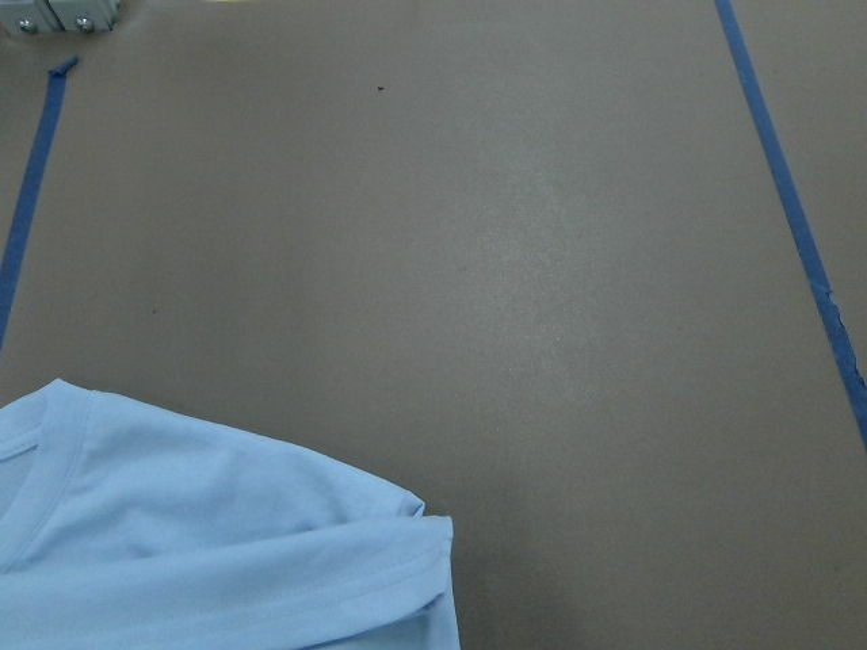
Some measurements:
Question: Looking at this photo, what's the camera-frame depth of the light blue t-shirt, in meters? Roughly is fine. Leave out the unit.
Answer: 0.26

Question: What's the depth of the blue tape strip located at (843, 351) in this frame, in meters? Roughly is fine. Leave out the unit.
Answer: 0.30

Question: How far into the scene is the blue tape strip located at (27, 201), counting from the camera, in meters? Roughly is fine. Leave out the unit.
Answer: 0.33

